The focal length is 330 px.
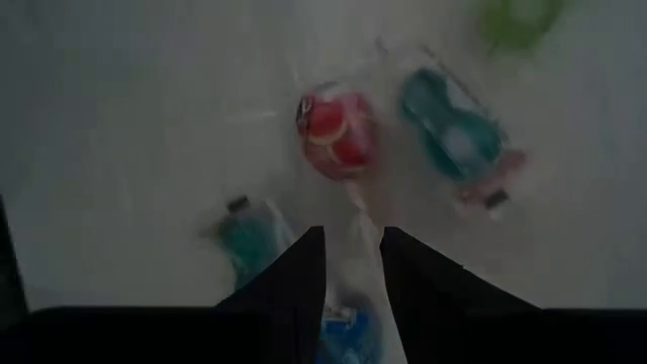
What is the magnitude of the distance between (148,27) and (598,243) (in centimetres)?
19.8

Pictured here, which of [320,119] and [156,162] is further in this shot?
[156,162]

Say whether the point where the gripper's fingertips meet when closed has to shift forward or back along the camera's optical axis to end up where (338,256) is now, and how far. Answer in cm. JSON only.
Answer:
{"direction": "forward", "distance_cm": 2.5}

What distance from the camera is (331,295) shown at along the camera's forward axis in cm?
13.5

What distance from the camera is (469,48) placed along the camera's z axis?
4.74 inches

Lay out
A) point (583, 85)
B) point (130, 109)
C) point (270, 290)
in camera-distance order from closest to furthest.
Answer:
point (270, 290)
point (583, 85)
point (130, 109)

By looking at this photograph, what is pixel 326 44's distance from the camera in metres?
0.128

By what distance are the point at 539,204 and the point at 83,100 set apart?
0.196 m

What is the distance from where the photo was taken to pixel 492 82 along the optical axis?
0.120 m

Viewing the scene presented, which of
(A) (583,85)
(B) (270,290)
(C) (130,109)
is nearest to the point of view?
(B) (270,290)

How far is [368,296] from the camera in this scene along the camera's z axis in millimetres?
134

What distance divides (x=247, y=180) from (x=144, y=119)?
0.176ft

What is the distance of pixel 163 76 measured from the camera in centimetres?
14.0

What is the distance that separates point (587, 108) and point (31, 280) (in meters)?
0.252

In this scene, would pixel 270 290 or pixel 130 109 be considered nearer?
pixel 270 290

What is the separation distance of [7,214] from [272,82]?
14.6 centimetres

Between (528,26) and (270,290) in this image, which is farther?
(528,26)

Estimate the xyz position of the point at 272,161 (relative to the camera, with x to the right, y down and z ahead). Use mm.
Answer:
(-22, -9, 136)

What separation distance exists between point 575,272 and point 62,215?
8.69 inches

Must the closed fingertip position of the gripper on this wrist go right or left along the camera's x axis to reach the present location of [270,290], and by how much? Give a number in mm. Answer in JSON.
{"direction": "left", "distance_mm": 21}

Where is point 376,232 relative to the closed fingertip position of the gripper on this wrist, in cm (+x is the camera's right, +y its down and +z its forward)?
(0.9, 0.1, 2.2)

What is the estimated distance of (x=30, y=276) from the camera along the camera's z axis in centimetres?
15.9

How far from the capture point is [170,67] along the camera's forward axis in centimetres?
13.9

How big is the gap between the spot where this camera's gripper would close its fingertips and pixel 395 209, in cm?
2.8

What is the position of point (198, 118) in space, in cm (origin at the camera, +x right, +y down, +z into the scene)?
(-5.4, -2.7, 13.9)

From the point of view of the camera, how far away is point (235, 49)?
134 millimetres

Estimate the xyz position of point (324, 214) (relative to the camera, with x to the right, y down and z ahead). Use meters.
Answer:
(-0.001, 0.013, 0.134)
